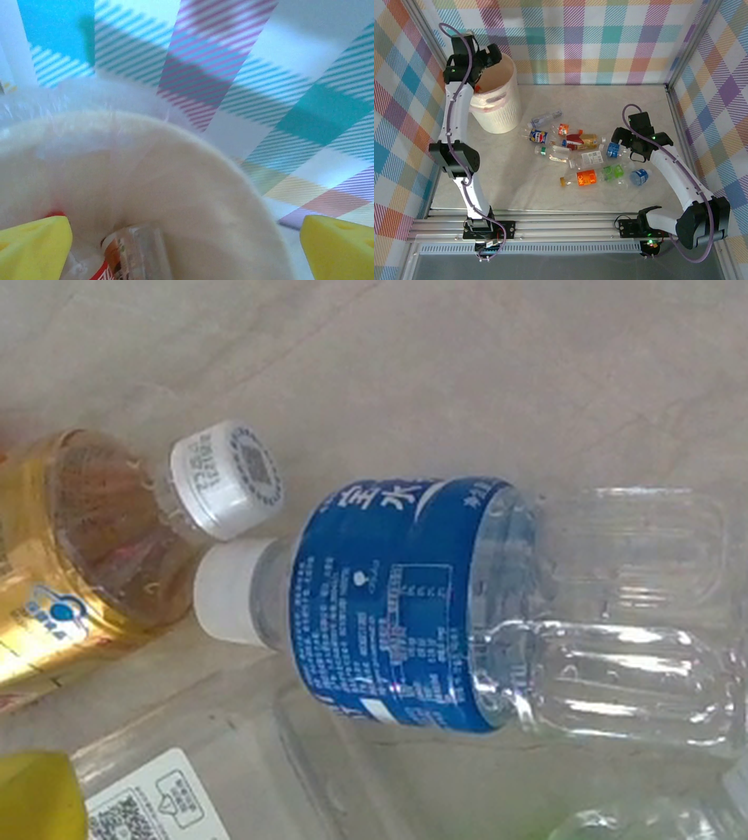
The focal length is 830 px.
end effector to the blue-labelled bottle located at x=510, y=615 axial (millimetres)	85
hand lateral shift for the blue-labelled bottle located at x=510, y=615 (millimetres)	right by 5
